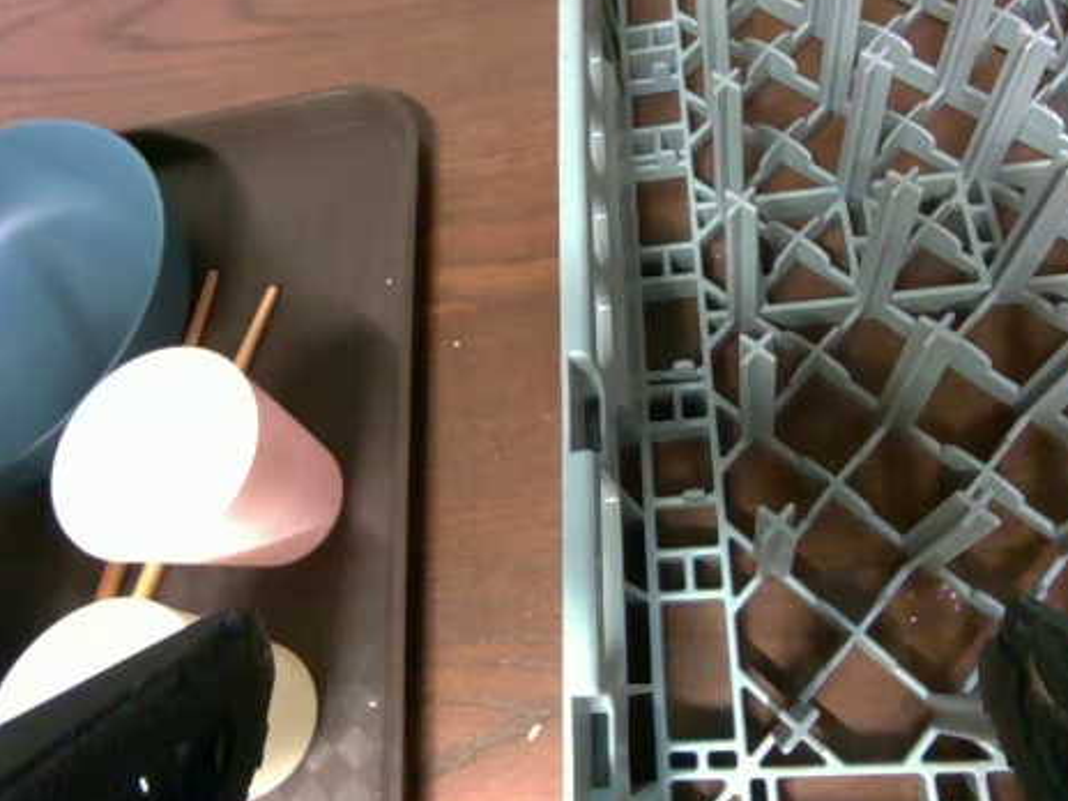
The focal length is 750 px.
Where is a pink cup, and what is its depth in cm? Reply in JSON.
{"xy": [196, 479], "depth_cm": 24.9}
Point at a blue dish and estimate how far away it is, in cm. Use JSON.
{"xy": [37, 268], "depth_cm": 40.1}
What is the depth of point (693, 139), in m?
0.348
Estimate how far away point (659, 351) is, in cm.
32.3
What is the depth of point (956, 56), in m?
0.327
